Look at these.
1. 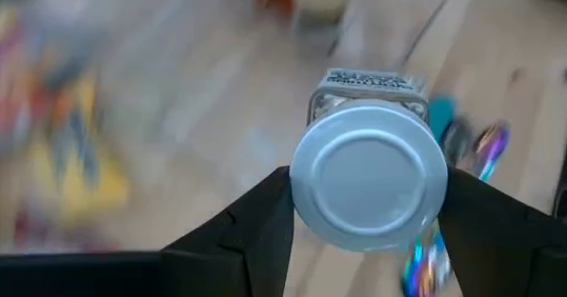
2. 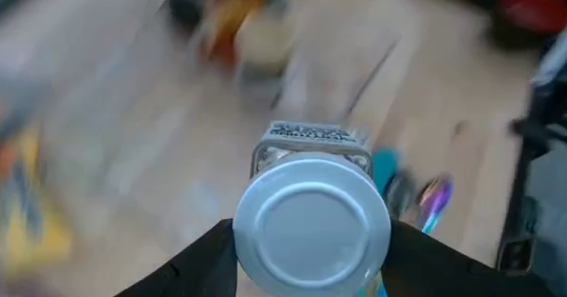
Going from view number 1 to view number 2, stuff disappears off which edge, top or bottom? bottom
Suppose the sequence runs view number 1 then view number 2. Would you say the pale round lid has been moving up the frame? no
